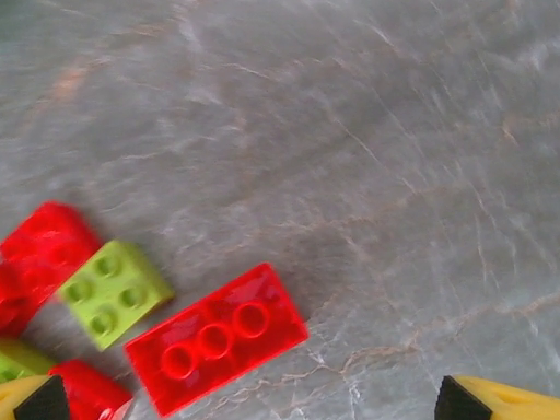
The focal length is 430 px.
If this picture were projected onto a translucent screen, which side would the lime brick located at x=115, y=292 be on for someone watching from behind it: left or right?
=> Right
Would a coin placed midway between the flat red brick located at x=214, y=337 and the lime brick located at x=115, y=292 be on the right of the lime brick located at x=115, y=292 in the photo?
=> Yes
